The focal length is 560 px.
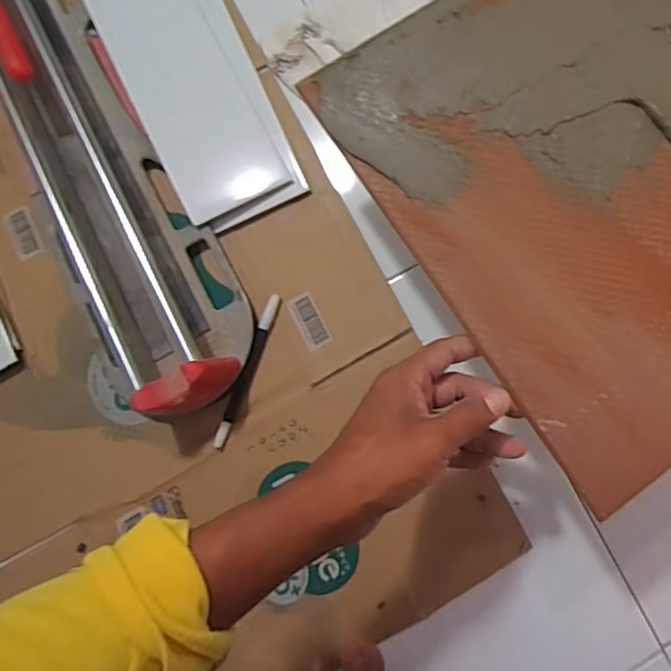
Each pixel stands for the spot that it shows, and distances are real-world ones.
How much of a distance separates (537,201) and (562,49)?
0.443 feet

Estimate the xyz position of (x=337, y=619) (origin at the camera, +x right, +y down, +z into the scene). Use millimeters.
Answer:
(9, 241, 559)

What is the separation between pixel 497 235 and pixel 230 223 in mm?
301

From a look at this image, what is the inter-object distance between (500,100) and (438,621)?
1.489 feet

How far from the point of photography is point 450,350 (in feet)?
1.337

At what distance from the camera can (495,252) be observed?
406 millimetres

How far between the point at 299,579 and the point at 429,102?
435 mm

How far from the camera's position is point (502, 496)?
0.542 meters

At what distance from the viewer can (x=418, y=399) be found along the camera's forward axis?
384 mm

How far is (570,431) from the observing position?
392mm

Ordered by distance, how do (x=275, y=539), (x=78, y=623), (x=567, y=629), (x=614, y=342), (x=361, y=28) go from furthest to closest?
(x=361, y=28), (x=567, y=629), (x=614, y=342), (x=275, y=539), (x=78, y=623)

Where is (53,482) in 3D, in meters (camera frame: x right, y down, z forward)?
(-0.295, 0.147, 0.715)

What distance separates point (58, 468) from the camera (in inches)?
28.26

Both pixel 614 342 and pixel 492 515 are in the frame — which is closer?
pixel 614 342

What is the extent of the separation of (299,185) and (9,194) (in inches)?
12.45

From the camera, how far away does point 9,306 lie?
0.641 meters

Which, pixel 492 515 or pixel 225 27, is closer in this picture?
pixel 492 515

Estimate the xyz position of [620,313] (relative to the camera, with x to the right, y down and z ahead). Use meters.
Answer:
(0.209, -0.015, 0.389)

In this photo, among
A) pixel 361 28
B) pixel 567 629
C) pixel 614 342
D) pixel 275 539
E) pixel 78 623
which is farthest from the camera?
pixel 361 28

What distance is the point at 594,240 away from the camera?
15.46 inches

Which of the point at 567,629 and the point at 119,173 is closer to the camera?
the point at 567,629

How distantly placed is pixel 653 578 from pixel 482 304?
317 mm

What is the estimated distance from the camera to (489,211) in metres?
0.409
